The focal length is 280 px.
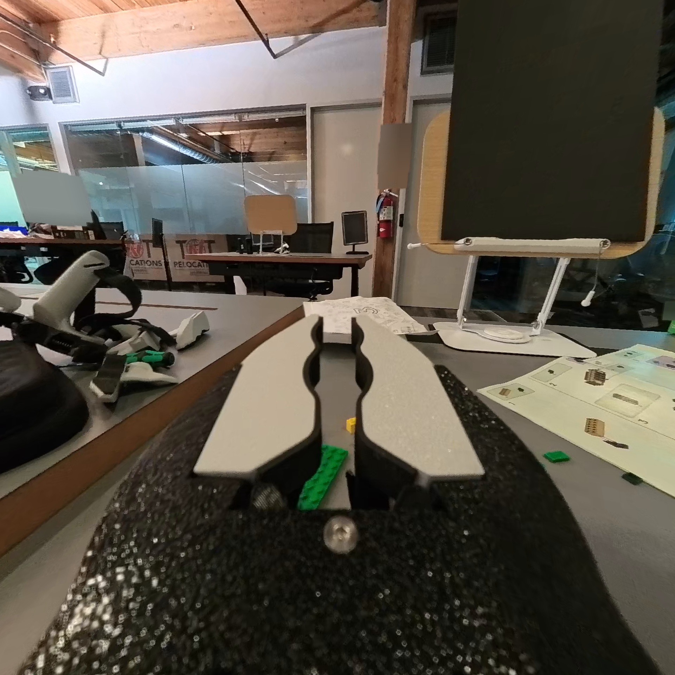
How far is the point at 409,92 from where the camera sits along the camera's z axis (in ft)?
10.421

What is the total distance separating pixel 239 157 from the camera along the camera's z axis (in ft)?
12.536

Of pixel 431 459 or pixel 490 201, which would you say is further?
pixel 490 201

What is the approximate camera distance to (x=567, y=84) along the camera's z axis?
43.4 cm

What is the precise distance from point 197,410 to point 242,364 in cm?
2.1

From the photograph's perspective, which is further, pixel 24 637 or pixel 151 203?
pixel 151 203

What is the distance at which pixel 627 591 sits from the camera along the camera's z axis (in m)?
0.141

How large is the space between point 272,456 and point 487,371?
1.270 ft

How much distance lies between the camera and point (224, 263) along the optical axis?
1982mm

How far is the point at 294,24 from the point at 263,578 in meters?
4.697

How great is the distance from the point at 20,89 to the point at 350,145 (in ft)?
15.602

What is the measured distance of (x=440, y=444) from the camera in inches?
2.75

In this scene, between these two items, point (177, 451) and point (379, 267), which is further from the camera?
point (379, 267)

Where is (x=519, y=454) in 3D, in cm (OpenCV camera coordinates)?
(4.3, 2.8, 6.8)

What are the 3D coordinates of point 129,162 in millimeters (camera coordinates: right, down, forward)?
(-3025, -2548, 4126)

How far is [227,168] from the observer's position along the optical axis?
12.742 feet

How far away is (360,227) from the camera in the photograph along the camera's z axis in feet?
9.456

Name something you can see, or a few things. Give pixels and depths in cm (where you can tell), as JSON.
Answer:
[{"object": "instruction sheet", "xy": [599, 398], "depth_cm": 30.8}, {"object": "green plate", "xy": [321, 475]}, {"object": "tablet stand", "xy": [532, 245], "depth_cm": 43.2}]
